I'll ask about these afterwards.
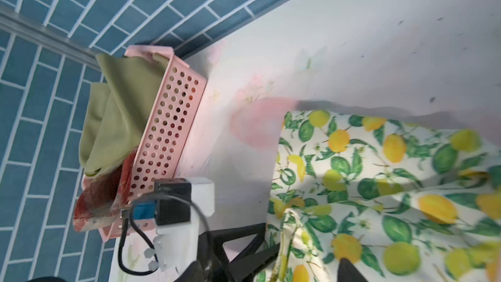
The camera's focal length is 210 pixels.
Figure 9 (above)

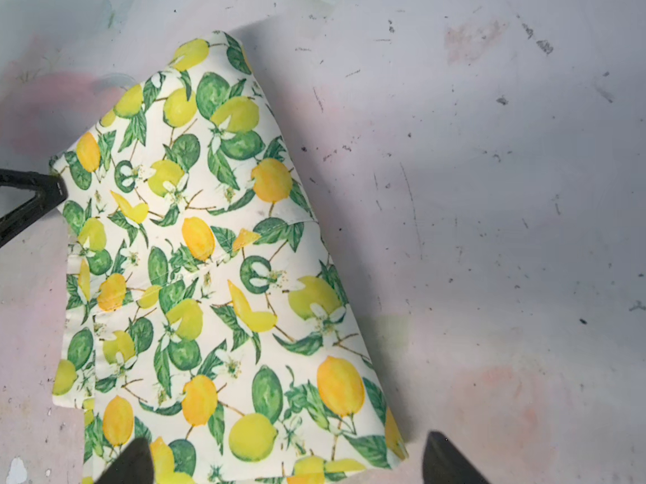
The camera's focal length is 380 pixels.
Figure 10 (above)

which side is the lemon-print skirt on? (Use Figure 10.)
left

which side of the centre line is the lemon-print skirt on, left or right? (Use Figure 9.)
right

